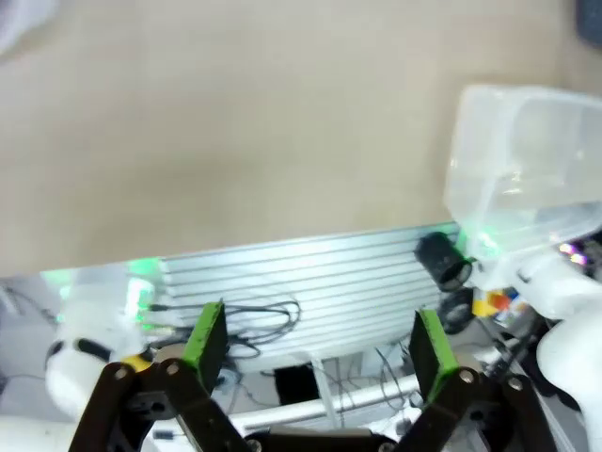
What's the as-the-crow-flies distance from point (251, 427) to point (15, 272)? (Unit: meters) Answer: 0.619 m
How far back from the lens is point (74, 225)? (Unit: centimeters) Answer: 33.2 cm
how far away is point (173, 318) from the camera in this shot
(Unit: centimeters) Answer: 57.3 cm
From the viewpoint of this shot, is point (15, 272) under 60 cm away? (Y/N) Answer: Y
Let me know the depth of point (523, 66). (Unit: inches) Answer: 13.3 in
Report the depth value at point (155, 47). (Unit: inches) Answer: 10.1 in
